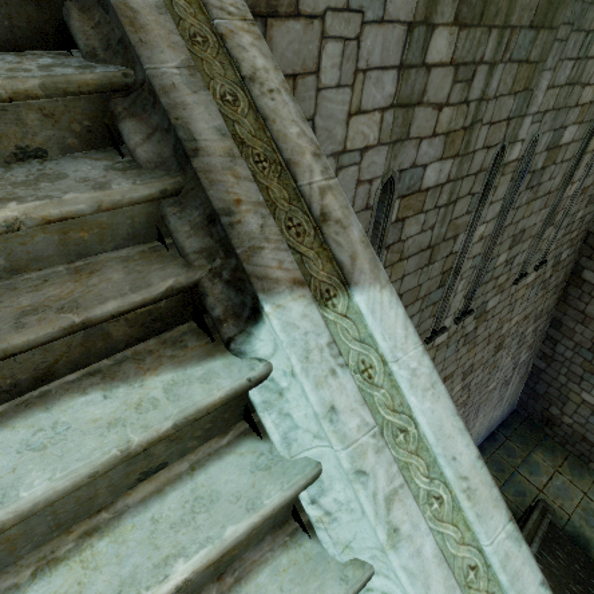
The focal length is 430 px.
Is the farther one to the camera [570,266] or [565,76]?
[570,266]

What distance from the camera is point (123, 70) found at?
1.59 meters

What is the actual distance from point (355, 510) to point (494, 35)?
15.1 ft

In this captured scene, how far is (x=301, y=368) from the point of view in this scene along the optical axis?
1413mm

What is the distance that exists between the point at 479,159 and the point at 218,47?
14.7ft

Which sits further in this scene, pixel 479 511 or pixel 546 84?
pixel 546 84

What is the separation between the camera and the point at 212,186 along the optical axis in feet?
4.83

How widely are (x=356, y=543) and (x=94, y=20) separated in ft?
6.89

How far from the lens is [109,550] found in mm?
1269

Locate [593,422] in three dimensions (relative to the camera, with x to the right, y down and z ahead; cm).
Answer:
(952, 401, 1291)

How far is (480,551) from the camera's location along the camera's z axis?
5.01 ft

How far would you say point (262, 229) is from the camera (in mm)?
1505

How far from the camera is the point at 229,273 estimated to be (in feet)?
5.07

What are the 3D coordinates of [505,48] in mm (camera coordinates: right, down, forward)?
(2220, -2640, 4303)

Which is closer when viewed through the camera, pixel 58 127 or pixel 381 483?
pixel 381 483

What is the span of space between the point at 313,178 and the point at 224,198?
388 millimetres

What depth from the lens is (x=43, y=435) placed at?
127cm

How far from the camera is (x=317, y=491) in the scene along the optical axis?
4.87ft

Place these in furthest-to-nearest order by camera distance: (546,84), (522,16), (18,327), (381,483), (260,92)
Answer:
(546,84)
(522,16)
(260,92)
(381,483)
(18,327)

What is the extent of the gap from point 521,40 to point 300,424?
16.3 feet

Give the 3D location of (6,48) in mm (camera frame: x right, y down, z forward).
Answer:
(-1031, -891, 1630)

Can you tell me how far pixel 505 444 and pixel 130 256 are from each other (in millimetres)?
15511

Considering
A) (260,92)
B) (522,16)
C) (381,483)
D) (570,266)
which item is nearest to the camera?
(381,483)
